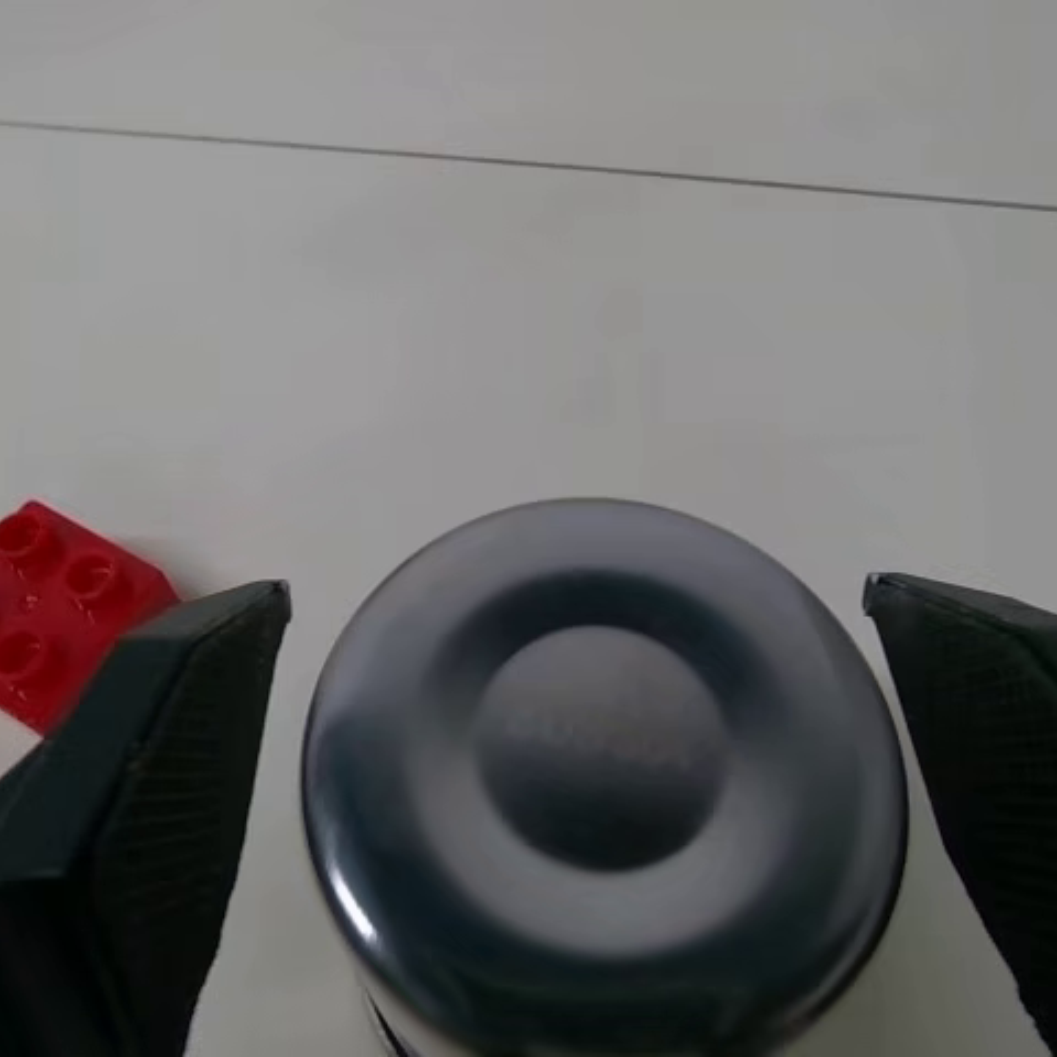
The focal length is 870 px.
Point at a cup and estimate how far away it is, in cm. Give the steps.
Location: (602, 760)
Edges: (302, 778), (903, 778)
Apparent span = 903 - 302 = 601 px
Physical span ~ 5.5 cm
Depth = focal length * physical span / apparent span = 870 * 5.5 / 601 = 8.0 cm
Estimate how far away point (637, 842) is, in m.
0.072
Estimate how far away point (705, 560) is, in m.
0.085
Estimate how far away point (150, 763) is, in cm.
6.3
